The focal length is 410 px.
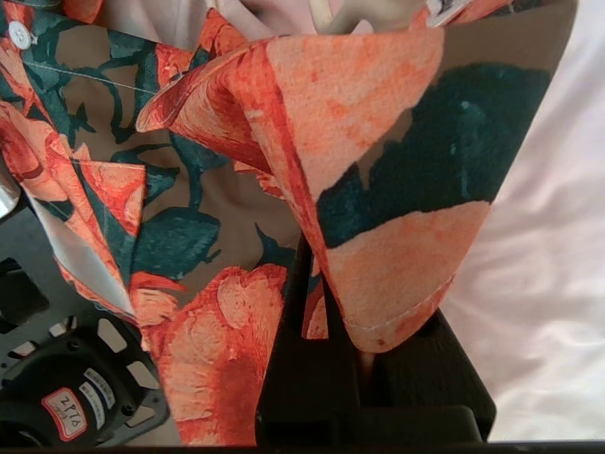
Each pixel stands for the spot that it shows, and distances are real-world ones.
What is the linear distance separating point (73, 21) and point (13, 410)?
27.3 cm

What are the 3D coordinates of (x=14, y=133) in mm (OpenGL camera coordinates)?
(-233, 76, -336)

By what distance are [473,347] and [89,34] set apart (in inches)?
11.41

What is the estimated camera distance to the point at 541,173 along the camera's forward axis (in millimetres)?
210

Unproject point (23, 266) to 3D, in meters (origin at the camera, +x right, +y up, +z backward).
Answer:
(-0.243, -0.035, -0.360)

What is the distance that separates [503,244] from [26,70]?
1.003ft

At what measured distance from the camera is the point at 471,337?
0.246m

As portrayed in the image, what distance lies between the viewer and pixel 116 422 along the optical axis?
0.368m

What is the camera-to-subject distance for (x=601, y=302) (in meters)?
0.212

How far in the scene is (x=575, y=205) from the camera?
207mm

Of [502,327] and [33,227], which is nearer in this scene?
[502,327]

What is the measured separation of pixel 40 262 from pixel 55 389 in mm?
107

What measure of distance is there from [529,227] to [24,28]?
0.318 metres

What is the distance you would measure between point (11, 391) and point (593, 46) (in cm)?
44.2

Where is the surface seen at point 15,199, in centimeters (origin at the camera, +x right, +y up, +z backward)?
(-23.5, 2.2, -33.9)

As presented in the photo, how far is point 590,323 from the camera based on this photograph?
218 millimetres

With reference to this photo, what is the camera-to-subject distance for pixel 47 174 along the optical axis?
1.091ft

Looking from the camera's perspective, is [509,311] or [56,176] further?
[56,176]

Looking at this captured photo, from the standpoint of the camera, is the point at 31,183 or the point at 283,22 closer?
the point at 283,22

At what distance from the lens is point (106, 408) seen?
354mm

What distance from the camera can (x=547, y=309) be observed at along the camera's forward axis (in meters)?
0.223
